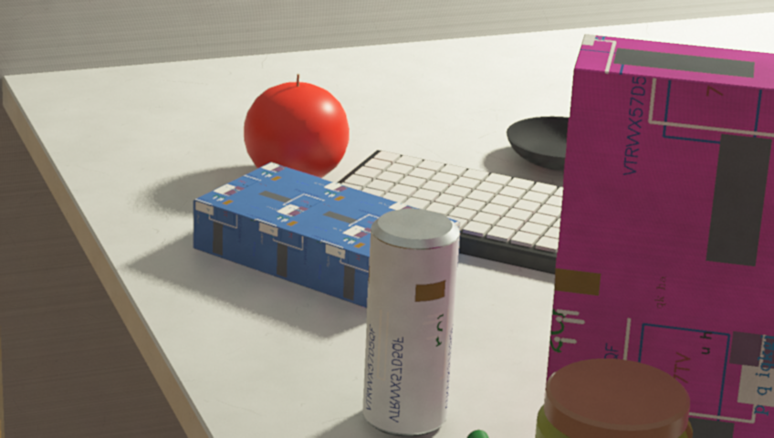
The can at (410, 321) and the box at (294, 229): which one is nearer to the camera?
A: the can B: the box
A
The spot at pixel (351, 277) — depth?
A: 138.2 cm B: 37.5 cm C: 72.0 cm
A
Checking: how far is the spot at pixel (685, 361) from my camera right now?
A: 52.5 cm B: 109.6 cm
B
